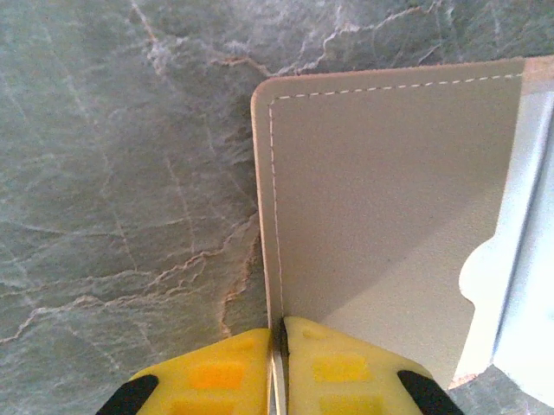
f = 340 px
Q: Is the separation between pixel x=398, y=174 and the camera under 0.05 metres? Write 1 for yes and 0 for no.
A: 0
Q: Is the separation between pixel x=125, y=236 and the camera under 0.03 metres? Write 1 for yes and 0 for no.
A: 0
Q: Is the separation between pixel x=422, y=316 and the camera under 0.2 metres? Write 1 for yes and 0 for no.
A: 1
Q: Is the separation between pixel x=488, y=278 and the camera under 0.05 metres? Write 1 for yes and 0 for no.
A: 0
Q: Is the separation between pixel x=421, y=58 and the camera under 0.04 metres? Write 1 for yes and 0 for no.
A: 0
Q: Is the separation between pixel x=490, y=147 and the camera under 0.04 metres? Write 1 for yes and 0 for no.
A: 0
